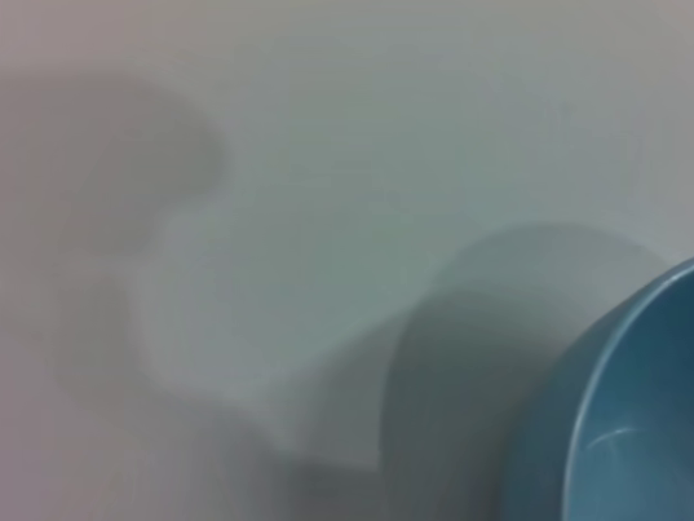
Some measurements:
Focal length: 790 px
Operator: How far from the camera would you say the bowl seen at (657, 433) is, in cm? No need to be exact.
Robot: Somewhere near 23 cm.
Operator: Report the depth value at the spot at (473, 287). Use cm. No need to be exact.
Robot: Approximately 24 cm.
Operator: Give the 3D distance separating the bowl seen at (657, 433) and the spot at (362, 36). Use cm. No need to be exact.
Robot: Best guess: 15 cm.
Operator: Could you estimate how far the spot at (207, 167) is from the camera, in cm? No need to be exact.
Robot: Maybe 23 cm.
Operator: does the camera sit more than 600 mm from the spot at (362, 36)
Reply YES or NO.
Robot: NO
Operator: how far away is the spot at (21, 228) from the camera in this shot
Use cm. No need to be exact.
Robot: Estimated at 21 cm.
